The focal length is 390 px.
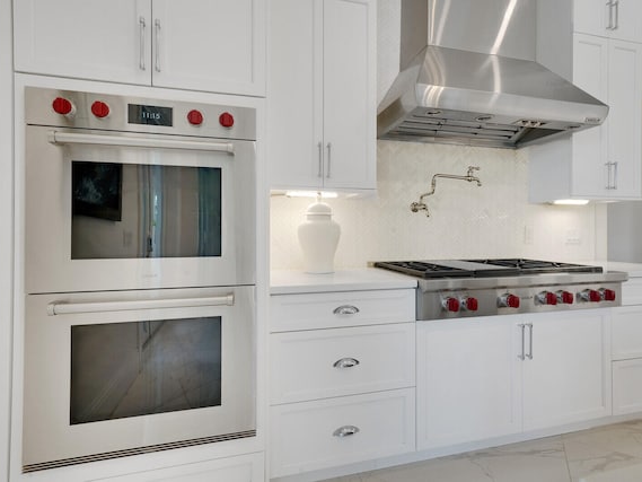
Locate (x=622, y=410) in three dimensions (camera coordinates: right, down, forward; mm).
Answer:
(1766, 991, 2273)

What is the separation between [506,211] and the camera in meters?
2.78

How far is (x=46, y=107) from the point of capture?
4.60 ft

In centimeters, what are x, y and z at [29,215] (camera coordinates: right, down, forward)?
(-102, -9, 139)

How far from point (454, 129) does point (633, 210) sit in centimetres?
341

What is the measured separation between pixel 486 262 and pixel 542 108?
3.19 feet

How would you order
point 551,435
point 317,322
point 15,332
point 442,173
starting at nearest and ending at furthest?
point 15,332
point 317,322
point 551,435
point 442,173

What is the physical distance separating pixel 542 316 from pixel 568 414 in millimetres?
582

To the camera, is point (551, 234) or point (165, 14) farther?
point (551, 234)

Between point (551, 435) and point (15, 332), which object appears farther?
point (551, 435)

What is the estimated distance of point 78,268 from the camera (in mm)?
1433

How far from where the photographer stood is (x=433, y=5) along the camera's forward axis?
7.19 ft

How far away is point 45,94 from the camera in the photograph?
140 cm

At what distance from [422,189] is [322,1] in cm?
125

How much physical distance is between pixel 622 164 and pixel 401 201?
58.9 inches

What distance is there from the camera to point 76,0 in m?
1.42

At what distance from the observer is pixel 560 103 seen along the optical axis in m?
2.07

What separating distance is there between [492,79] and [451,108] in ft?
1.14

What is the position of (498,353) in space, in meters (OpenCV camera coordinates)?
(0.91, 0.58, 2.01)

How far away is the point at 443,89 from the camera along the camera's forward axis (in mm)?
1893

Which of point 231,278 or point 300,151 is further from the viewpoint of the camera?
point 300,151

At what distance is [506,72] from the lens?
2.14 meters

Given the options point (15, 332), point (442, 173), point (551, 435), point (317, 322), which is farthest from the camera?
point (442, 173)
